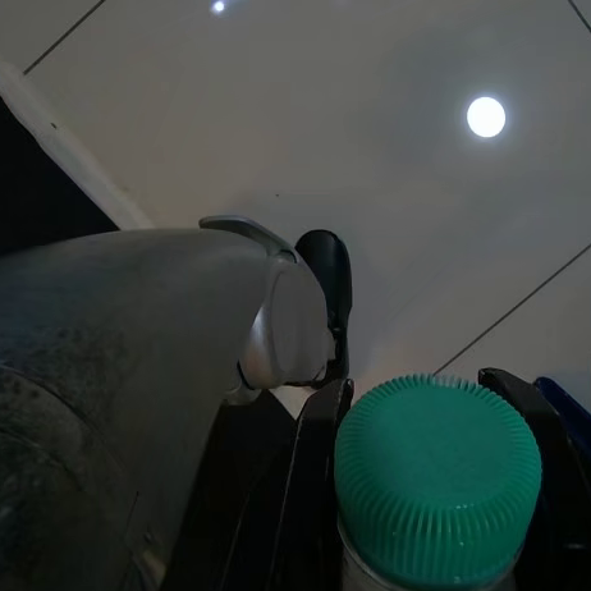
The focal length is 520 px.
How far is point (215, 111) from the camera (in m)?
0.622
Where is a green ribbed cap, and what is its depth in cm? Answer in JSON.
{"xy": [435, 472], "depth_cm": 6.6}
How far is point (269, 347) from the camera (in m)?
0.274
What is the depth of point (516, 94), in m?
0.629
